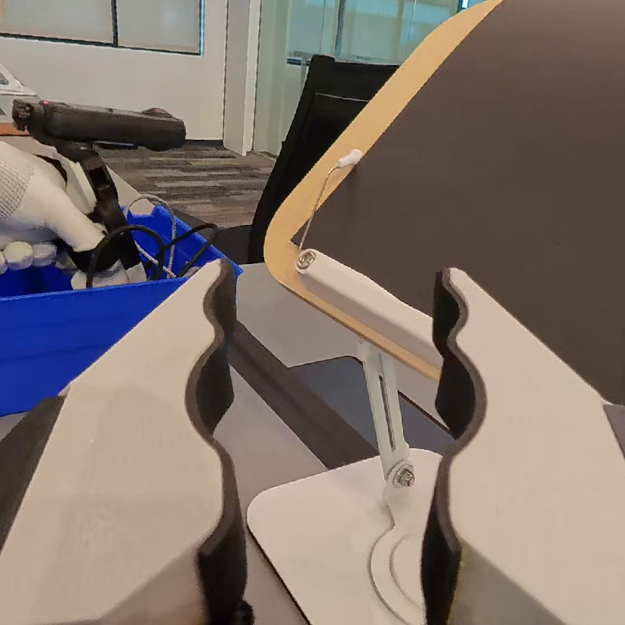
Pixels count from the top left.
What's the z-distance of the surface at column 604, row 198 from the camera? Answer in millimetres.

About 267 mm

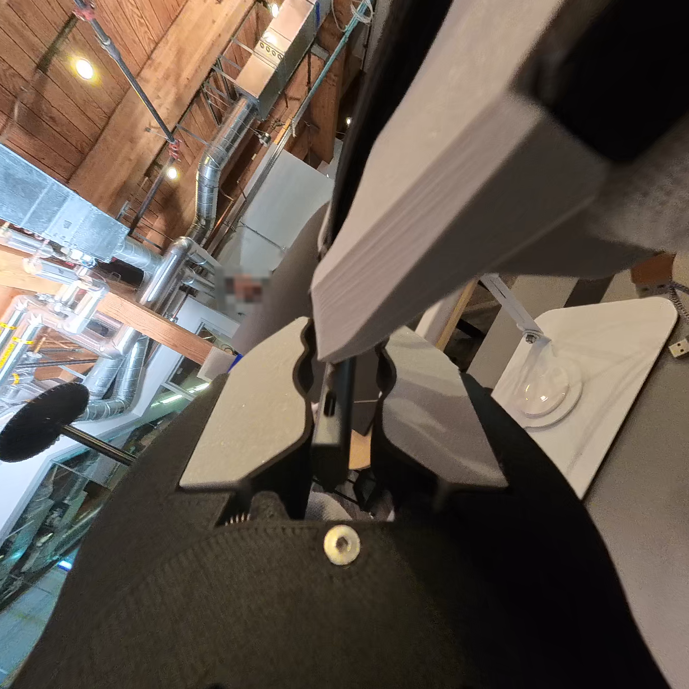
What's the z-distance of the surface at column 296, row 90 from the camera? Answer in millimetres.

About 4593 mm

